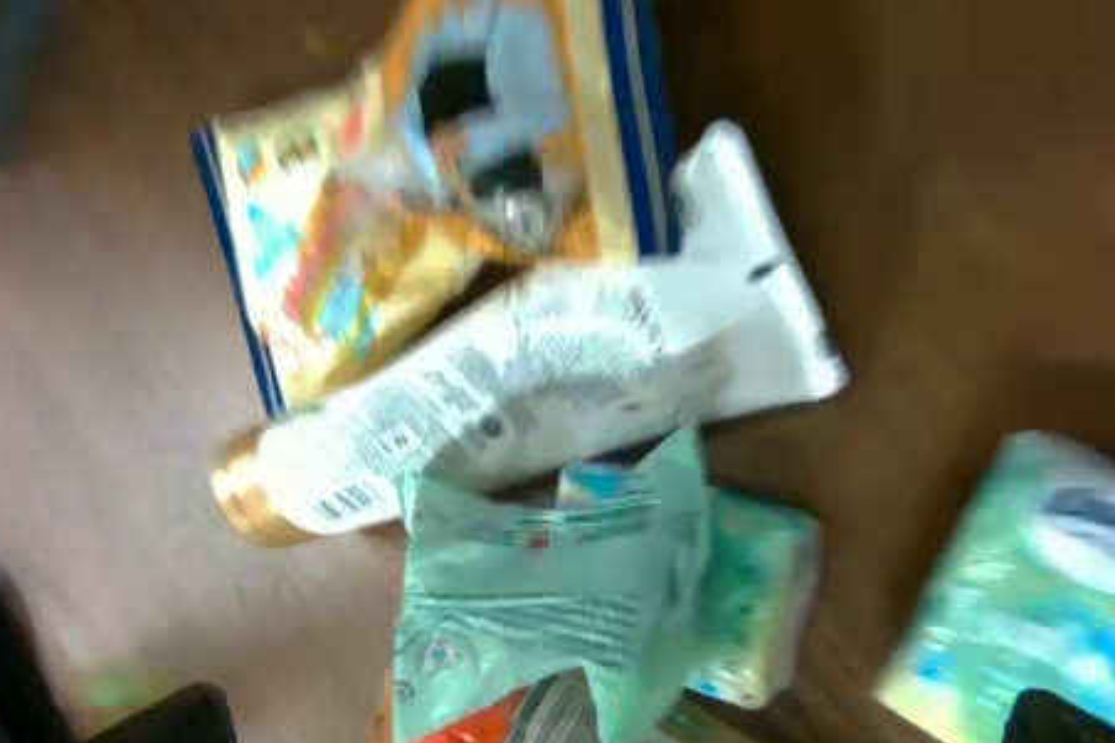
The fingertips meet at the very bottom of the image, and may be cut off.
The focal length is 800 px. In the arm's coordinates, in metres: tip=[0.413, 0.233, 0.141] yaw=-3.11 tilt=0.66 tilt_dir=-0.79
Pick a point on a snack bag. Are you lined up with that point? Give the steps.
Snack bag: at (1091, 573)
Going straight down, the gripper lands at: (859, 583)
Error right in the image ~ 0.054 m
Error up in the image ~ 0.010 m
Image right, in the arm's axes = (cos(yaw), sin(yaw)) = (cos(-3.11), sin(-3.11)) = (-1.000, -0.032)
Image up, in the arm's axes = (-sin(yaw), cos(yaw)) = (0.032, -1.000)
Move = error right * image right + error up * image up = 0.054 * (-1.000, -0.032) + 0.010 * (0.032, -1.000) = (-0.054, -0.012) m
Goal = tip + move = (0.413, 0.233) + (-0.054, -0.012) = (0.359, 0.221) m
Distance to move = sqrt((-0.054)**2 + (-0.012)**2) = 0.055 m
Lined up (within 0.02 m)? 0.055 >= 0.02, so no
